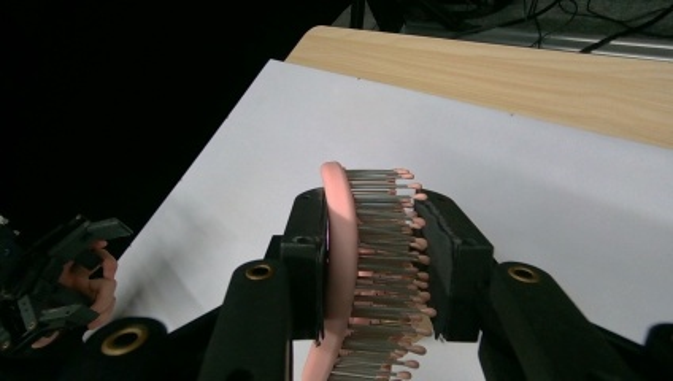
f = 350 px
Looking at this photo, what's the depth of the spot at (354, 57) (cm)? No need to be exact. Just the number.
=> 51
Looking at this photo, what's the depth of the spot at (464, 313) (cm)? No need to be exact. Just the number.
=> 8
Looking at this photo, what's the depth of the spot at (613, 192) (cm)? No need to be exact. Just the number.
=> 26
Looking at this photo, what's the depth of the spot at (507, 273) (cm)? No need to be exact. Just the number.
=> 7
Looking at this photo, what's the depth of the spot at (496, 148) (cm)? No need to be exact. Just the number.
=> 32
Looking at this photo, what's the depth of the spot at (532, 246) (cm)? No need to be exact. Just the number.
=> 27
